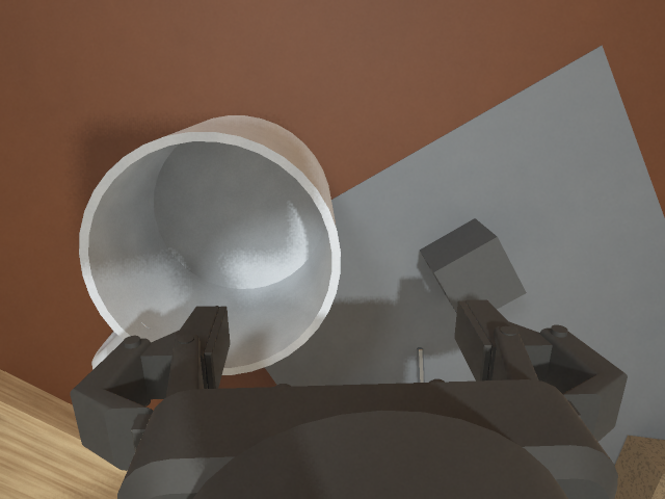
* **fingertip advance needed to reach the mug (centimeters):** 8.3
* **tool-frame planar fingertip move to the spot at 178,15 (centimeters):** 6.6 left, 10.0 up
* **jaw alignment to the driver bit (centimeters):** 4.8 right, 7.4 down
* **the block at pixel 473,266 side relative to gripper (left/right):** right
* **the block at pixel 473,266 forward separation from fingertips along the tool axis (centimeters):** 5.5
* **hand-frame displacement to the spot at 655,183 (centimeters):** 16.1 right, 2.4 up, 8.9 forward
